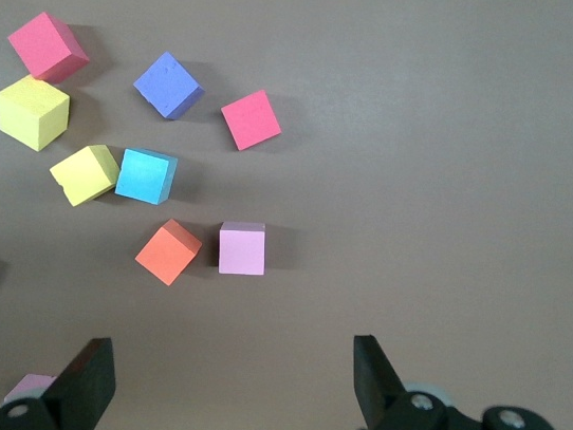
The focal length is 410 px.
* **wrist-cam fingertip alignment to the blue cube at column 168, row 87 (inches):** left: 4.0, up: 6.0
* **range to the blue cube at column 168, row 87 (inches):** 20.2
